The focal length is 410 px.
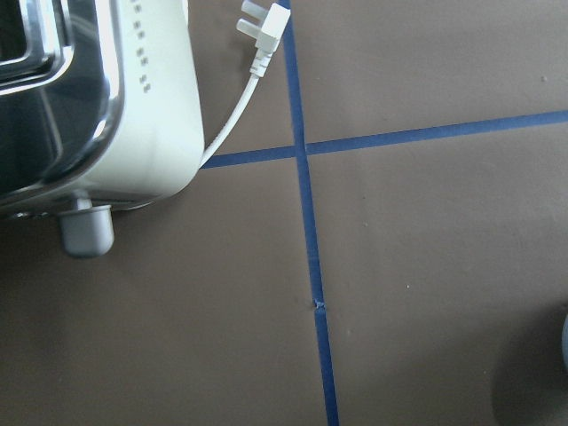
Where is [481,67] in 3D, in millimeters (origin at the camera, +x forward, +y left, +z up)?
(351, -168, 126)

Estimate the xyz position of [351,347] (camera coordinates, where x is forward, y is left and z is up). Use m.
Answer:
(0.349, -0.056, -0.112)

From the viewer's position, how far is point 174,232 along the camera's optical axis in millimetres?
349

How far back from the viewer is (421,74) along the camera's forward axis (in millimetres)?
351

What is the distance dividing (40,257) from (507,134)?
1.344 ft

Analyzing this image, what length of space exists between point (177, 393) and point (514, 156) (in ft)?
1.144

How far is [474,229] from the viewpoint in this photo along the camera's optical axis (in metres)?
0.349

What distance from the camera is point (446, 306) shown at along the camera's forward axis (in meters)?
0.349

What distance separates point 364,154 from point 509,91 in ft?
0.444

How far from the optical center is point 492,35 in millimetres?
353

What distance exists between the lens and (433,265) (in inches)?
13.75

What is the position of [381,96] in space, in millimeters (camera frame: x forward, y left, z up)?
(350, -82, 101)

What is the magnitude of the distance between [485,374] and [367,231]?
0.157 metres

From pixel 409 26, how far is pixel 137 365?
371 millimetres

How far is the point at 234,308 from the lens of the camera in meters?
0.349

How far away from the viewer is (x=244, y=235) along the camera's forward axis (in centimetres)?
34.8

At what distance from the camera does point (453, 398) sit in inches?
13.74

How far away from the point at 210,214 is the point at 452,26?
262 millimetres
